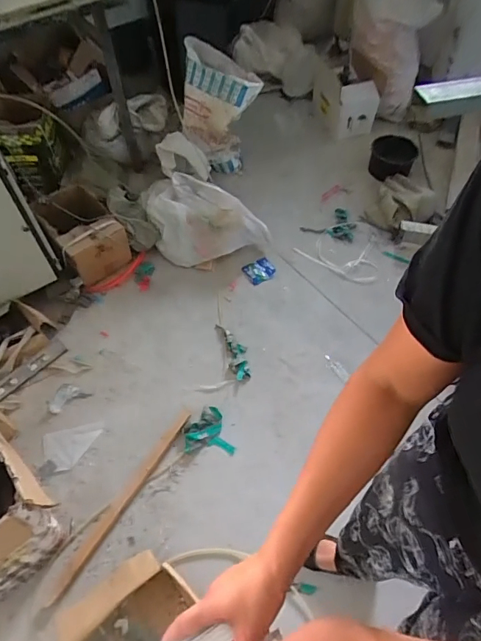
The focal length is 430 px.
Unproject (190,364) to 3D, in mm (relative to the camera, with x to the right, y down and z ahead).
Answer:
(-190, 167, 1651)

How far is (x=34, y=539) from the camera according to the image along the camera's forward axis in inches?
46.23

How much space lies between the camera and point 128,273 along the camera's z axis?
188.7 cm

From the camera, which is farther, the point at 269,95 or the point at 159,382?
the point at 269,95

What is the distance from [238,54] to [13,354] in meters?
1.926

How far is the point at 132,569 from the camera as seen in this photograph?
1.182m

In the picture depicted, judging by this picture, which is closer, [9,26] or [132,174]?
[9,26]

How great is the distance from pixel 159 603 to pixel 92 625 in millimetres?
204

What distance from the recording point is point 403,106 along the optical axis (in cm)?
229.7

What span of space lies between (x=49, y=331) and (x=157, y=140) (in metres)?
1.139

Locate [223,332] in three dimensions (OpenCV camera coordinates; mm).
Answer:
(-66, 48, 1718)

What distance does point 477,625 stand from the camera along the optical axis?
1.790ft

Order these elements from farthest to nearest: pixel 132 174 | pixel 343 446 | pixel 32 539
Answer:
pixel 132 174, pixel 32 539, pixel 343 446

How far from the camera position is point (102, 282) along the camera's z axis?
1.861m

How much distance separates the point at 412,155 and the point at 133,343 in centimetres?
163.1

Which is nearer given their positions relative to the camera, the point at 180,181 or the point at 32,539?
the point at 32,539

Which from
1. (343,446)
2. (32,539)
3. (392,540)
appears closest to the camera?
(343,446)

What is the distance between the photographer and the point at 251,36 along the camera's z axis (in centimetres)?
240.4

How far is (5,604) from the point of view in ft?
4.013

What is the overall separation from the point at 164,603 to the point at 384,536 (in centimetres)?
84.8

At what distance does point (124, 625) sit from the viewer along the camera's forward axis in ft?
3.800

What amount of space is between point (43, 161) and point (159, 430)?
1.387 meters

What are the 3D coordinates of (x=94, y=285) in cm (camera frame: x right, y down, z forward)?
(-62.8, -15.0, 185.9)
